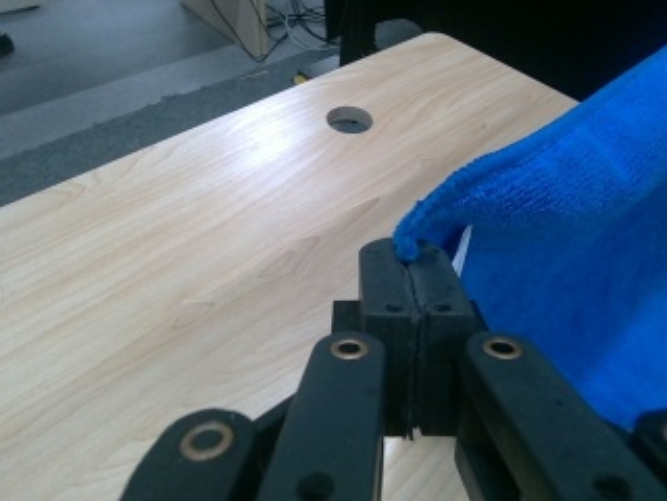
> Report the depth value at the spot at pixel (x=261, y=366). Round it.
30 centimetres
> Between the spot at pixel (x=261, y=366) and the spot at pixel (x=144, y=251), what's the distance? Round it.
14 centimetres
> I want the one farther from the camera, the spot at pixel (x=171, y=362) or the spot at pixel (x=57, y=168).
the spot at pixel (x=57, y=168)
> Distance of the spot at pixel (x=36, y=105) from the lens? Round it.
140 centimetres
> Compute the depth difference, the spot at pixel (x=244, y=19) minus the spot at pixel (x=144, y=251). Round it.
124 centimetres
